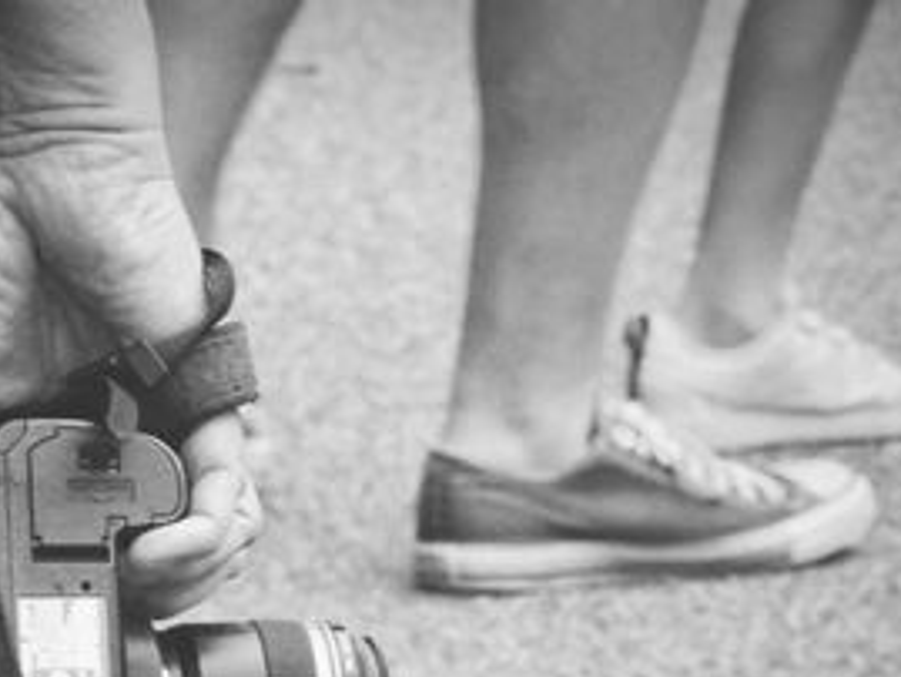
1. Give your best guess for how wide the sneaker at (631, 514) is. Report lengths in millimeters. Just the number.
81
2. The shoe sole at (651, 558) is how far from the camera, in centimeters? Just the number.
157.3
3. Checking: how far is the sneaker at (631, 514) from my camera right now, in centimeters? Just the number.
156.7
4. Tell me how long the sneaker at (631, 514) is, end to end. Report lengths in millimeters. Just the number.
221
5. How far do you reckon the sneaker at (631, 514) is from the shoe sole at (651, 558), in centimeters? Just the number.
2.4
